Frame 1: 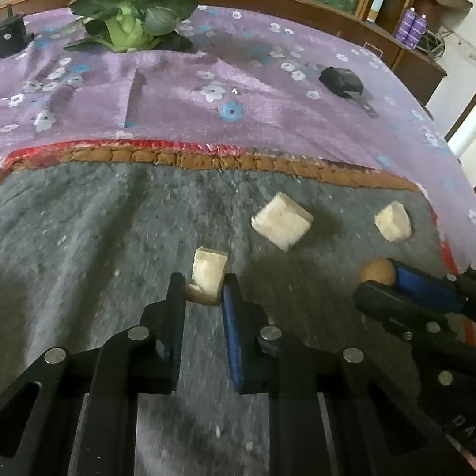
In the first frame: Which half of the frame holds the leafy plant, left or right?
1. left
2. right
1
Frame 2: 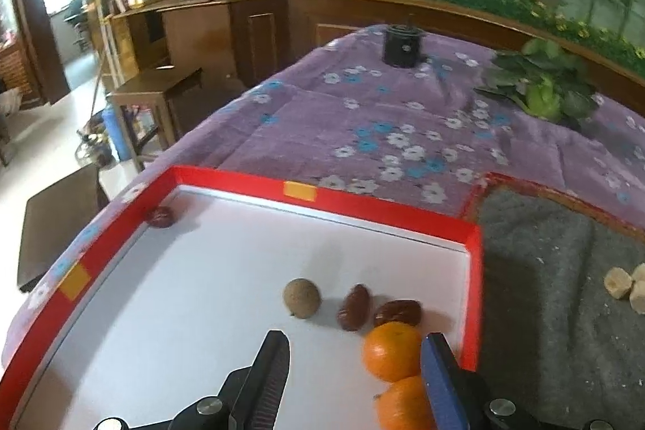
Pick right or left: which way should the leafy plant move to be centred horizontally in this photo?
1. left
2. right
1
